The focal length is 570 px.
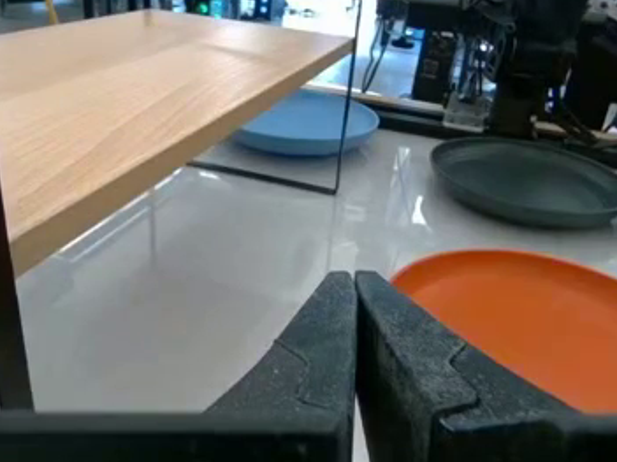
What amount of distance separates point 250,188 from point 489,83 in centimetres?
40.1

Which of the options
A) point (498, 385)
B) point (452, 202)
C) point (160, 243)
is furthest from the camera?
point (452, 202)

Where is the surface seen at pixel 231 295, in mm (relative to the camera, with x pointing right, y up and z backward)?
(-55, -46, -404)

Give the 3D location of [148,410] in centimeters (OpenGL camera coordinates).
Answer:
(-8.5, -9.5, -30.5)

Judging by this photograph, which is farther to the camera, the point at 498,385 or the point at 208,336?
the point at 208,336

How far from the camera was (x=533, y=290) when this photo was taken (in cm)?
40.9

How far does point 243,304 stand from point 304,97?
1.593ft

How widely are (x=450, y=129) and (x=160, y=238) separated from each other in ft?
1.49

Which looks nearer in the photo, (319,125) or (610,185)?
(610,185)

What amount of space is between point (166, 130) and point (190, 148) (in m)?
0.02

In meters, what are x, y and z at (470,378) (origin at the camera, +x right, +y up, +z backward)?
(0.019, -0.017, -0.067)

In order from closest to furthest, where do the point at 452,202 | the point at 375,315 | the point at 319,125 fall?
the point at 375,315, the point at 452,202, the point at 319,125

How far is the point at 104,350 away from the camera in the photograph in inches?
13.49

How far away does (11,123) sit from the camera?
251mm

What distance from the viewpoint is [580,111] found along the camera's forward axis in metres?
1.06

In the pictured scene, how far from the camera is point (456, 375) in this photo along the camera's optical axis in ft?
0.22

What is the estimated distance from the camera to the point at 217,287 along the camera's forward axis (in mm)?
411

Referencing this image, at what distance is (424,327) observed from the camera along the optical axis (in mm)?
81

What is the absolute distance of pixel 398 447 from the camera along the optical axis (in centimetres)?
7.6

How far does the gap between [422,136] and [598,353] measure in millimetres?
456

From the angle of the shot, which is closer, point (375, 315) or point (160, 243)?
point (375, 315)

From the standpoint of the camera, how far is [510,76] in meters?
0.69

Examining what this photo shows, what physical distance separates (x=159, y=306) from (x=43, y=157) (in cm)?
18.0
